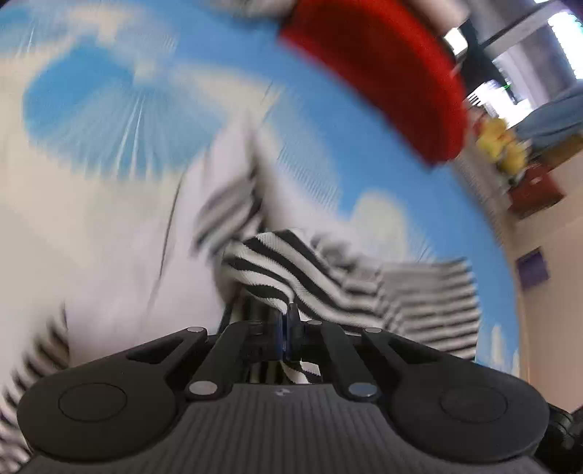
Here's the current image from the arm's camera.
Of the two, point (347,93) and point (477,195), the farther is point (477,195).
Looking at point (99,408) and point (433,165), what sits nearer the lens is point (99,408).
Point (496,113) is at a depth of 103.7cm.
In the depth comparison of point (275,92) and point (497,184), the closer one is point (275,92).
